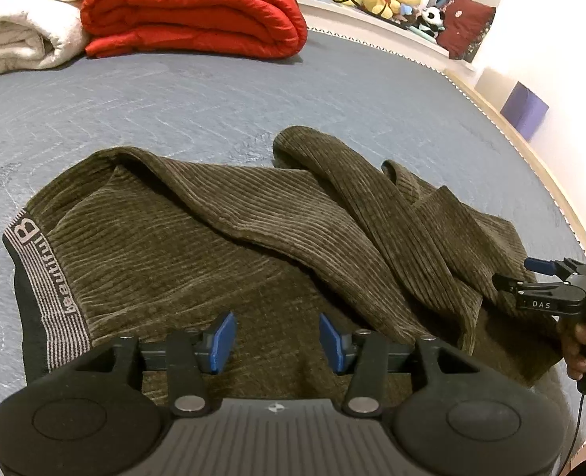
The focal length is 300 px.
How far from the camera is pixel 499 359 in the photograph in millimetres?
262

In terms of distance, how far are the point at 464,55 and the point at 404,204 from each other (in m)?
1.361

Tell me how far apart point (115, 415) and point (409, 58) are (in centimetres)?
151.2

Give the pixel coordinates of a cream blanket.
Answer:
[13, 33]

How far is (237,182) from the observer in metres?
0.311

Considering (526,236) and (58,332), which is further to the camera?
(526,236)

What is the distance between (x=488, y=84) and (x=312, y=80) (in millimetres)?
1218

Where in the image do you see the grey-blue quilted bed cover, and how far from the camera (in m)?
(207,100), 0.457 m

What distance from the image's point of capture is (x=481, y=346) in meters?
0.269

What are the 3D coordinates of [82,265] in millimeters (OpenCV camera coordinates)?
(-185, 23, 211)

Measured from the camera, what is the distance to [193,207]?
0.904 feet

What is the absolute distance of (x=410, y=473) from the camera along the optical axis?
0.122 ft

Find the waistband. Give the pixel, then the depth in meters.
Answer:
(45, 282), 0.184 meters

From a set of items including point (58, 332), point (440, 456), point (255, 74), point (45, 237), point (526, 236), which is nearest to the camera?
point (440, 456)

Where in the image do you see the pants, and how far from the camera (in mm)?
[215, 251], 260 mm

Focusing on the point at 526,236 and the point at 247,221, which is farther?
the point at 526,236

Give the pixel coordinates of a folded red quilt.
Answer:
[195,18]

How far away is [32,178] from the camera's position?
269 mm

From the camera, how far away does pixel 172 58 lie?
1.846 feet

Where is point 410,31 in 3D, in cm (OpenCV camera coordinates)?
(57.8, -100.1, 108.3)

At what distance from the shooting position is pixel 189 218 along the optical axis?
0.908ft

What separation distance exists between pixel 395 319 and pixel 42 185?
17.00 inches
